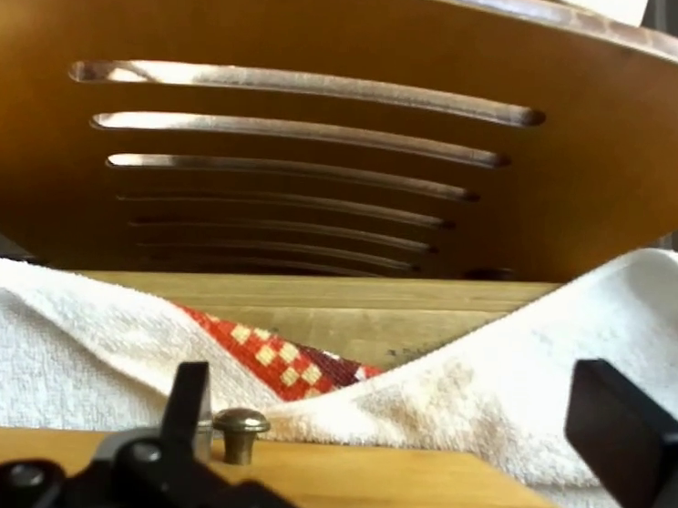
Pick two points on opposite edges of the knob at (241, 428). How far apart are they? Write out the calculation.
Actual size ≈ 2.0 cm
Edge pixels: (241, 408), (241, 464)
Apparent size = 464 - 408 = 56 px
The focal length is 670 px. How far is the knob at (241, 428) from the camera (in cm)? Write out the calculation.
Distance from the camera = focal length · actual size / apparent size = 670 · 2.0 / 56 = 23.9 cm
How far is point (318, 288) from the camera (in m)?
0.30
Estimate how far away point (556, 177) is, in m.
0.36
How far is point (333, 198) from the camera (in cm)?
43.4
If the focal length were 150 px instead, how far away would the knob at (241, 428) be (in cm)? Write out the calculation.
Distance from the camera = focal length · actual size / apparent size = 150 · 2.0 / 56 = 5.4 cm
